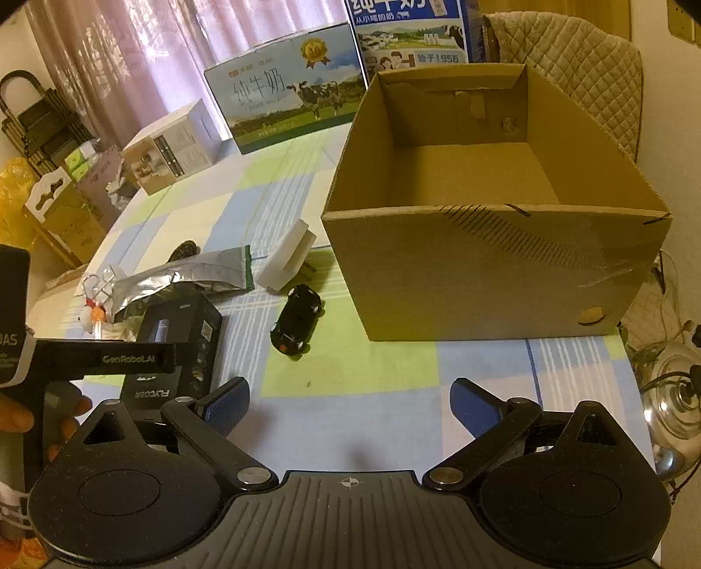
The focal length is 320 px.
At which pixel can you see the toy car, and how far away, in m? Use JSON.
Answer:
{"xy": [298, 322], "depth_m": 0.280}

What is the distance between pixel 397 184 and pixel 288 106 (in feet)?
0.992

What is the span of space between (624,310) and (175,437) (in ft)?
0.892

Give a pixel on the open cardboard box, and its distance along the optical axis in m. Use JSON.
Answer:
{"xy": [495, 272], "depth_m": 0.179}

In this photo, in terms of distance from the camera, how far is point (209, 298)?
0.355m

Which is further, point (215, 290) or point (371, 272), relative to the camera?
point (215, 290)

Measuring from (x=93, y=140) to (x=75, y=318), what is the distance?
1248mm

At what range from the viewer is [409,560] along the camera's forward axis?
0.121ft

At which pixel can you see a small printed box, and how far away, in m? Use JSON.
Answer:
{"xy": [171, 151], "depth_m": 0.549}

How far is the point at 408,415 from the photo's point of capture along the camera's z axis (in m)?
0.223

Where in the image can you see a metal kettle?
[673,396]

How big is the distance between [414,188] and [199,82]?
1480 mm

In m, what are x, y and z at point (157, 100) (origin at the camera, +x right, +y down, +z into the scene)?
(-0.991, -1.038, 1.224)

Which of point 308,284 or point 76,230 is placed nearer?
point 308,284

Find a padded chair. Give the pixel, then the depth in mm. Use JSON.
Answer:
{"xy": [570, 66], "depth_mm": 423}

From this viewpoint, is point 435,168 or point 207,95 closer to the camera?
point 435,168

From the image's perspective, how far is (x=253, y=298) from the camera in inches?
13.24

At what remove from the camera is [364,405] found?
23.6 centimetres

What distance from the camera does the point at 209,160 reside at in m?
0.589

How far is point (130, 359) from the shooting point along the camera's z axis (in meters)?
0.161

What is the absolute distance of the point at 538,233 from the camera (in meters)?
0.150

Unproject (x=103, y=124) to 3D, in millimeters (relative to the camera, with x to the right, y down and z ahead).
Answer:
(-1422, -1026, 1268)
